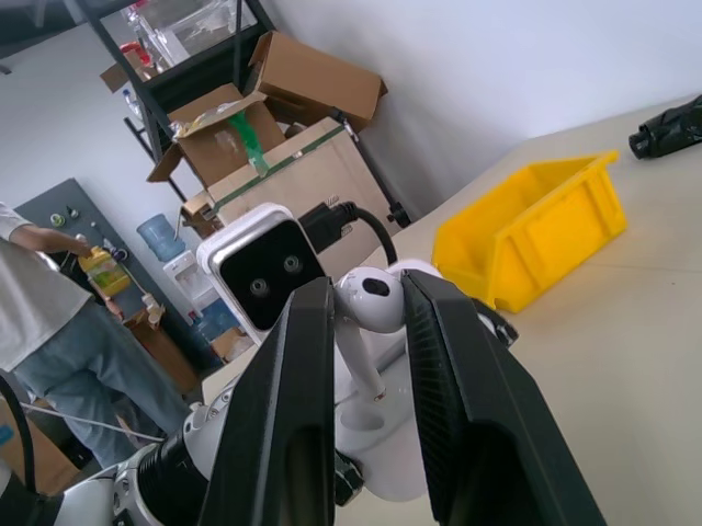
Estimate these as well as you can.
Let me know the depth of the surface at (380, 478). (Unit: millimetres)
About 122 mm.
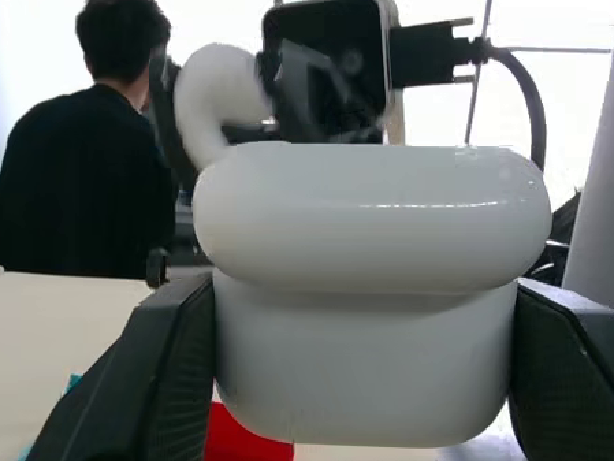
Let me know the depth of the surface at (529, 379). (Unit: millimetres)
About 82 mm.
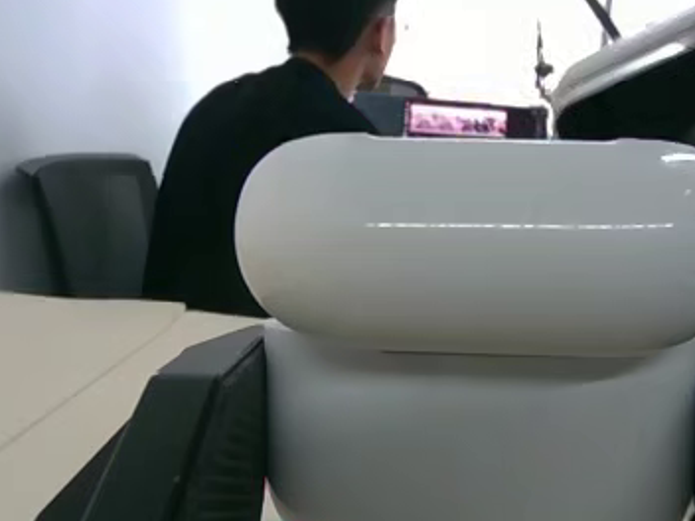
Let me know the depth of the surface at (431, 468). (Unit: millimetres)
About 87 mm.
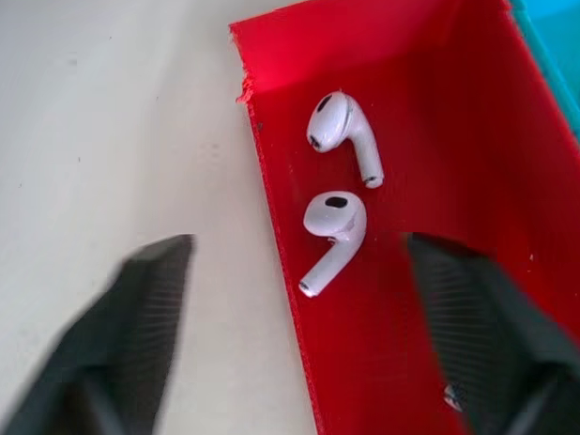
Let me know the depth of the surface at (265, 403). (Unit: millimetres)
About 124 mm.
